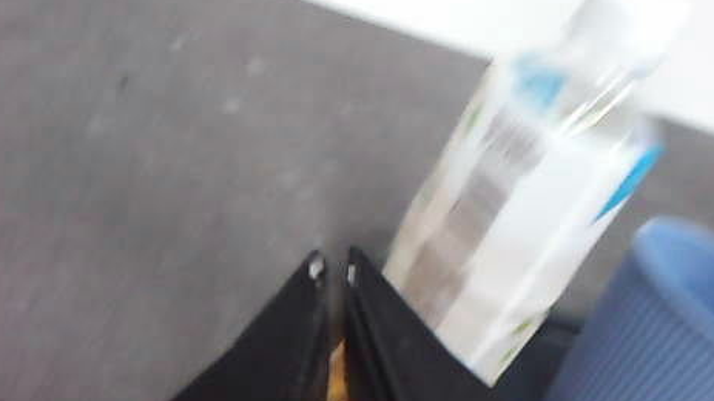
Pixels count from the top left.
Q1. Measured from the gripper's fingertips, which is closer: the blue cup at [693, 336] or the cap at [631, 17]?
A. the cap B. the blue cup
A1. A

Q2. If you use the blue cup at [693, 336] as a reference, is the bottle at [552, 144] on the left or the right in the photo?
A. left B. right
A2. A

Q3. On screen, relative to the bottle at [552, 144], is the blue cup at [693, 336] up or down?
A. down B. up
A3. A

